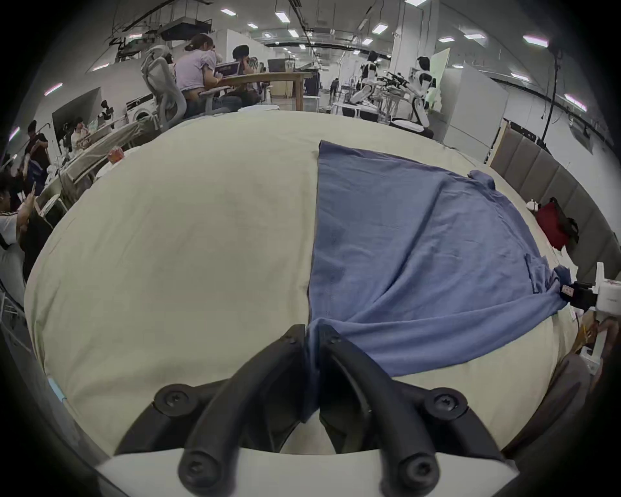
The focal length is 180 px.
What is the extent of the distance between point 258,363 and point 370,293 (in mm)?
113

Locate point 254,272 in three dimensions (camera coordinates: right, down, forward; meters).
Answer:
(-0.050, 0.020, 0.157)

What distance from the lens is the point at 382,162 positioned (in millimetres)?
346

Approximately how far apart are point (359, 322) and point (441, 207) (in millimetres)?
264

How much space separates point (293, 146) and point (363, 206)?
0.241 meters

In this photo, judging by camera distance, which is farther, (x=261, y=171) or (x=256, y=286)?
(x=261, y=171)

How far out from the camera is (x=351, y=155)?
1.131 ft

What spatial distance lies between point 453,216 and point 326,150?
26.8 centimetres

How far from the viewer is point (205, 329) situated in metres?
0.118

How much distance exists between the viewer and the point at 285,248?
0.582ft

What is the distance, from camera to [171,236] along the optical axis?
0.177 meters

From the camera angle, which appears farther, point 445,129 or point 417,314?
point 445,129

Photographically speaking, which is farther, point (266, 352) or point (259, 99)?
point (259, 99)

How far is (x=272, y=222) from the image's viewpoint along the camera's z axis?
0.201 meters

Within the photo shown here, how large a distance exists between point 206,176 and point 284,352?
0.306 m

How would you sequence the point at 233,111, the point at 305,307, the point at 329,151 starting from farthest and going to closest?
1. the point at 233,111
2. the point at 329,151
3. the point at 305,307

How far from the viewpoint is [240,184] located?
0.819 feet

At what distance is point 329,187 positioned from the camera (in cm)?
25.7

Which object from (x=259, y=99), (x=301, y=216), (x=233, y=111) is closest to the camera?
(x=301, y=216)

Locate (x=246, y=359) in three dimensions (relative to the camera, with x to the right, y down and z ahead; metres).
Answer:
(-0.044, 0.076, 0.107)

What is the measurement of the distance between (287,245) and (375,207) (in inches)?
5.32

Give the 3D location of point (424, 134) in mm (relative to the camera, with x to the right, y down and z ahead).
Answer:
(1720, -1731, 2086)

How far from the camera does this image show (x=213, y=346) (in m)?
0.111
